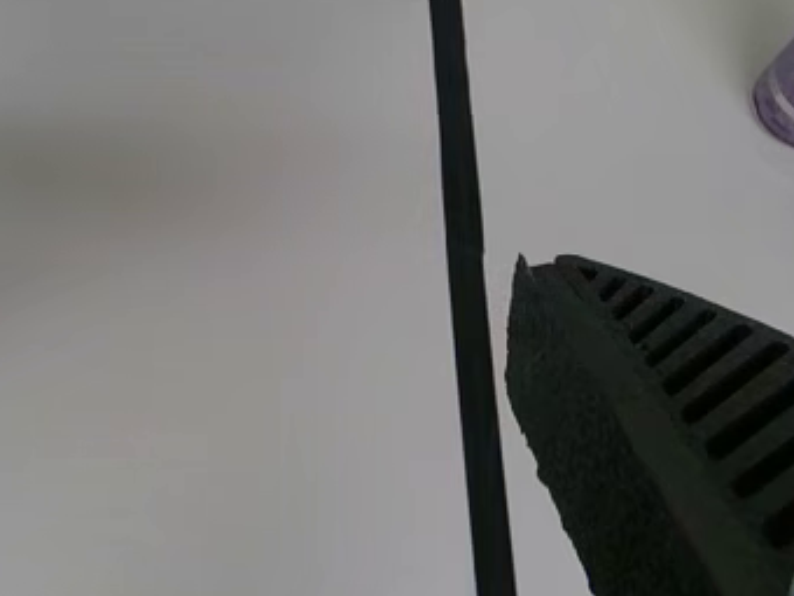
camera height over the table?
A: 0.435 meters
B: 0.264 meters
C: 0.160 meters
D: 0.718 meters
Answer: A: 0.435 meters
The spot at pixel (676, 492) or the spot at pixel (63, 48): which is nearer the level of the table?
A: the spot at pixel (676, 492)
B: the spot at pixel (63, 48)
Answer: B: the spot at pixel (63, 48)
